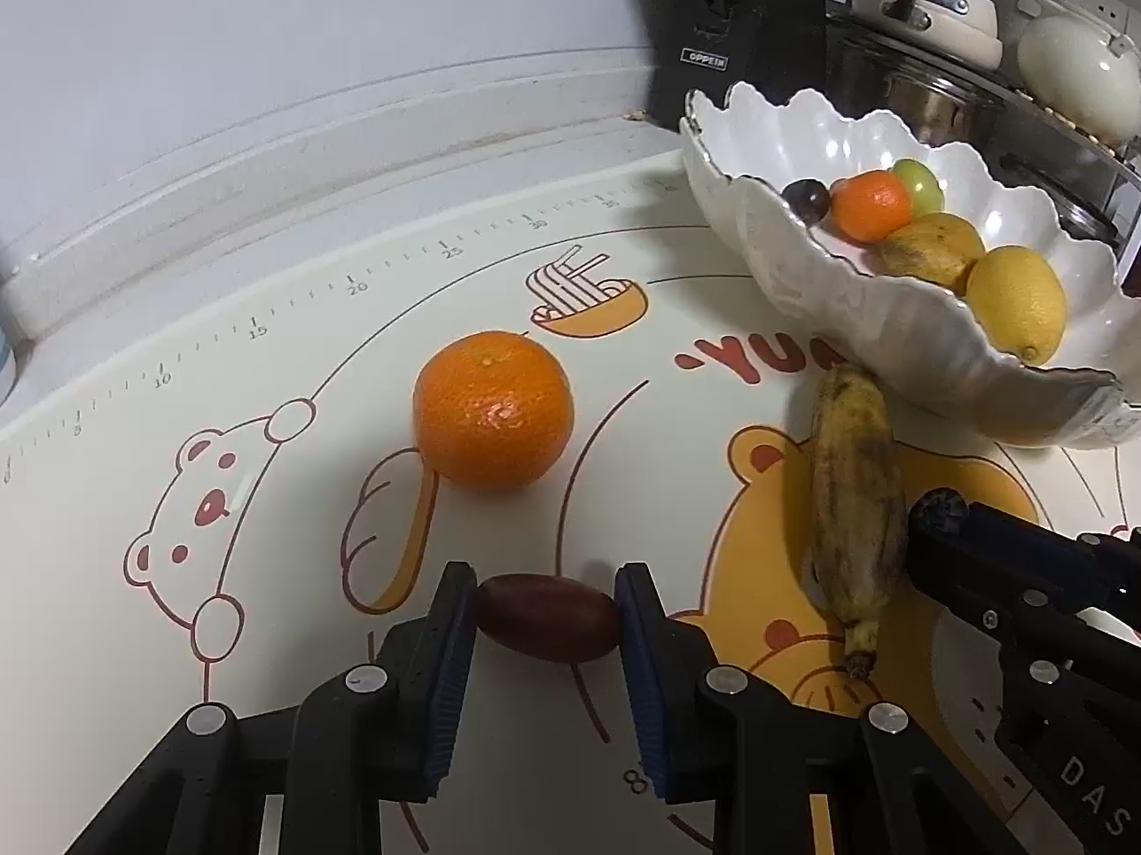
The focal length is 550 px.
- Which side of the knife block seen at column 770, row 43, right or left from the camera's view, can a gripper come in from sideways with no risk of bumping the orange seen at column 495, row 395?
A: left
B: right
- B
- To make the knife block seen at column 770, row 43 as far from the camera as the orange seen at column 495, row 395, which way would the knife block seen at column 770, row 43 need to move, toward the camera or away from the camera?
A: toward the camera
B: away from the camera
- A
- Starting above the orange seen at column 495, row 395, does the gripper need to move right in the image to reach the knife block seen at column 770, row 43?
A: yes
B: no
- A
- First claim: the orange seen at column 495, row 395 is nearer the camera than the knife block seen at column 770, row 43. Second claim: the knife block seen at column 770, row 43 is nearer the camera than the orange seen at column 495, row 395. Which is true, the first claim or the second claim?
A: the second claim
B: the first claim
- B
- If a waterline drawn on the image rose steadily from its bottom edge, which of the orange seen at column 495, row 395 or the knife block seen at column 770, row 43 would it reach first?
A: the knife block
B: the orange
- B
